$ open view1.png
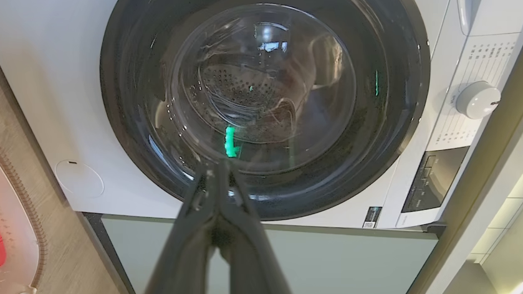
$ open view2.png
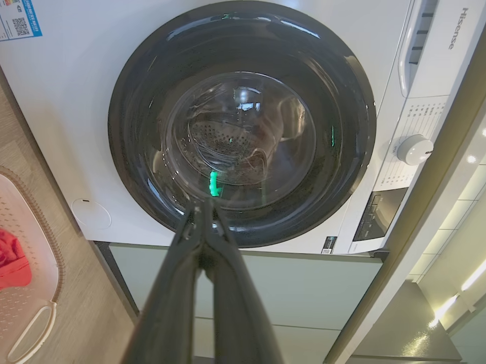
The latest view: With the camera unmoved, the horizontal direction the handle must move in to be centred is right.
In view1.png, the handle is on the left.
